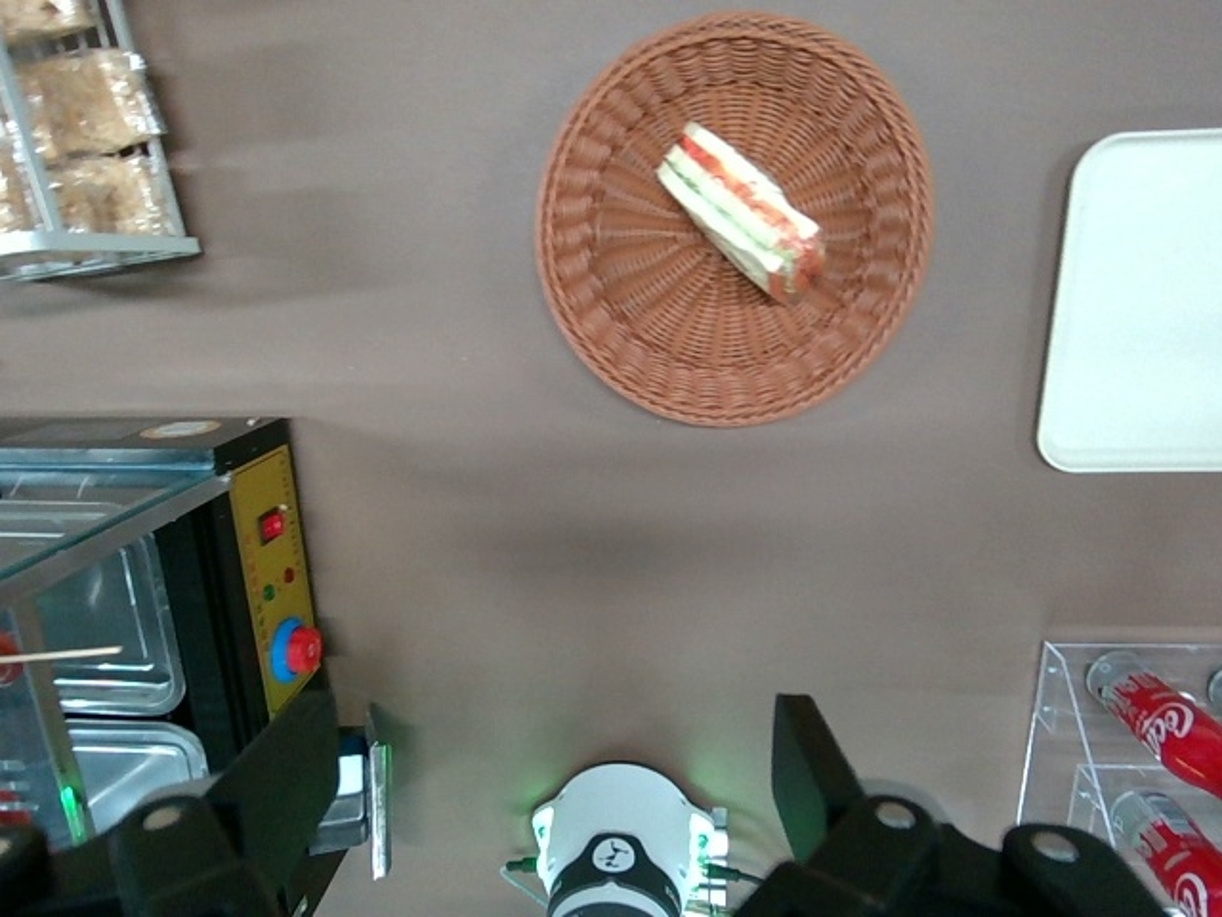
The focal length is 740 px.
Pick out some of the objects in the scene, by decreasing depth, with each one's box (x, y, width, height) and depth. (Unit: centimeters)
- clear plastic bottle organizer: [1018, 644, 204, 269]; 70.9 cm
- round wicker basket: [537, 13, 395, 413]; 61.2 cm
- white rectangular tray: [1037, 130, 185, 342]; 61.0 cm
- red soda bottle: [1111, 791, 111, 126]; 57.8 cm
- packaged bread: [52, 155, 122, 80]; 57.6 cm
- red soda bottle: [1086, 650, 136, 149]; 57.1 cm
- packaged bread: [19, 48, 145, 112]; 55.6 cm
- wrapped sandwich: [657, 122, 168, 182]; 50.8 cm
- gray metal rack: [0, 0, 200, 281]; 48.5 cm

